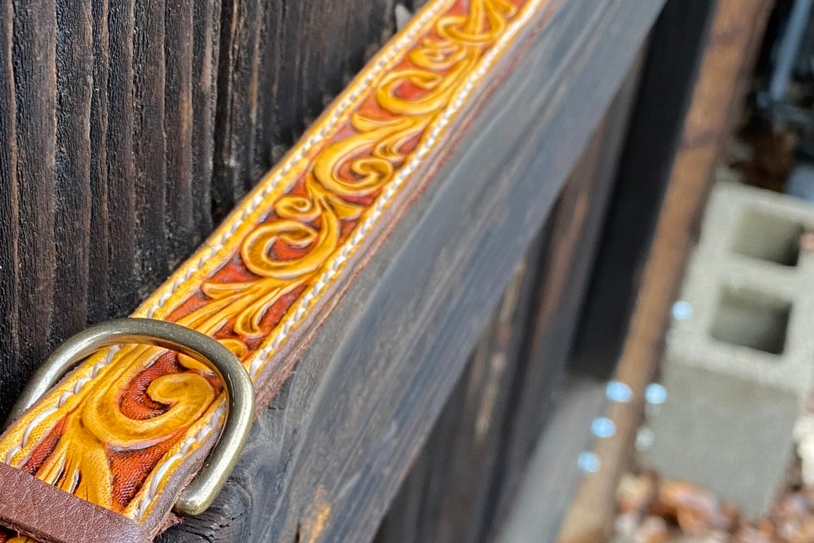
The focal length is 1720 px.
### Estimate the brass d-ring's real width, not how big it looks in the image. Tell me briefly.
My estimate is 41 millimeters.

### What's the distance from my viewpoint to the brass d-ring? Tell me briefly.
Roughly 350 millimeters from the viewpoint.

### At what distance from the camera does the leather keeper loop located at (53, 520) appear? Tell me briefly.
About 319 millimeters from the camera.

